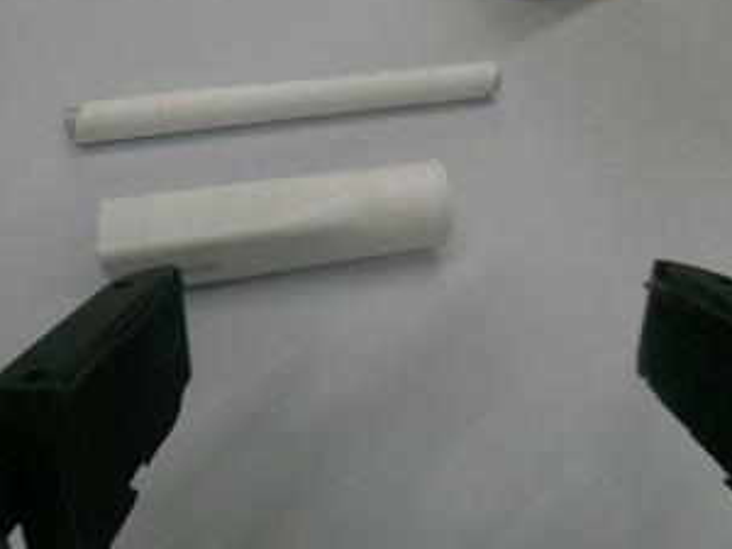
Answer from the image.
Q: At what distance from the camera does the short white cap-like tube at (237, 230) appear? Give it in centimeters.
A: Depth: 13 centimeters.
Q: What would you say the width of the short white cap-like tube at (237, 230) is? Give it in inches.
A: I'd say 1 inch.
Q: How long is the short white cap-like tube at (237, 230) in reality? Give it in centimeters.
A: Estimated 9 centimeters.
